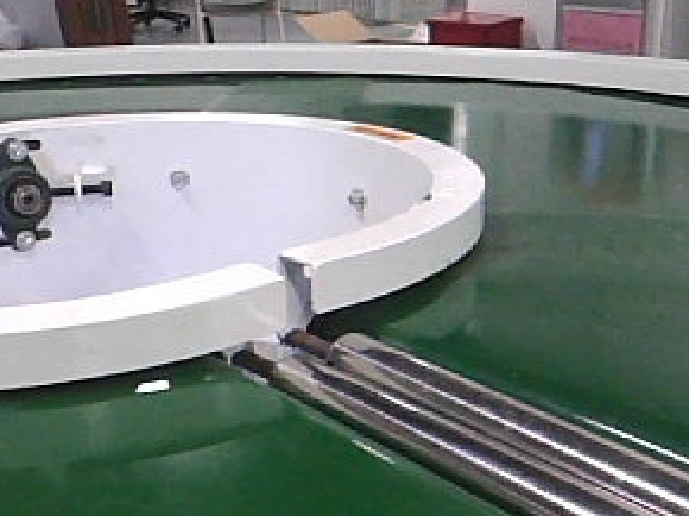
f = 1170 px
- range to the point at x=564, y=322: 708 mm
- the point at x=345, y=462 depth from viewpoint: 531 mm
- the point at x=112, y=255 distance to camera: 1166 mm
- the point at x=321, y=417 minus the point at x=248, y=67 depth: -1090 mm
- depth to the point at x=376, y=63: 1651 mm
